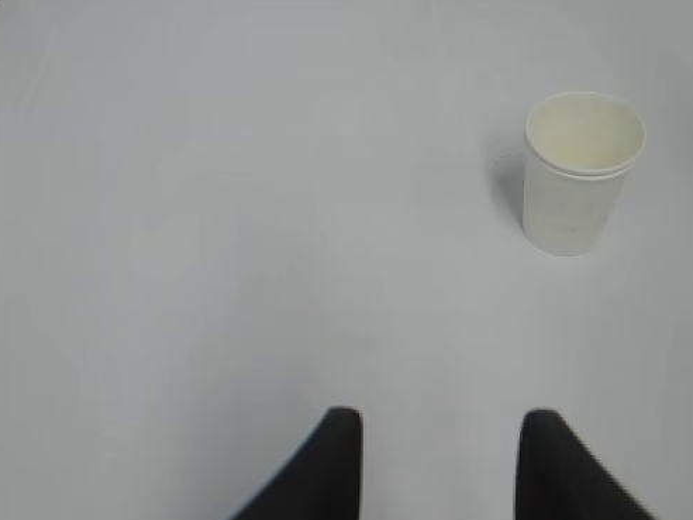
Grasp planning: width of the cup? [cm]
about 5.8 cm
Depth estimate for the cup, please. [cm]
about 44.3 cm
Sanity check: how long is the cup really? [cm]
about 10.0 cm
